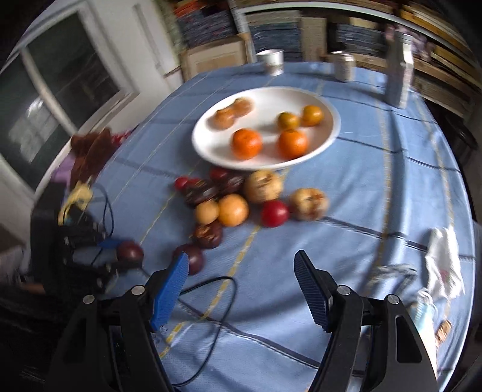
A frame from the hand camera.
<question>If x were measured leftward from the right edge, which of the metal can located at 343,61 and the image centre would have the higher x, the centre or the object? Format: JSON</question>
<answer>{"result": "the centre"}</answer>
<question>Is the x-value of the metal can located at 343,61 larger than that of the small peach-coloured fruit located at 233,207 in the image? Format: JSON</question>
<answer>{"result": "yes"}</answer>
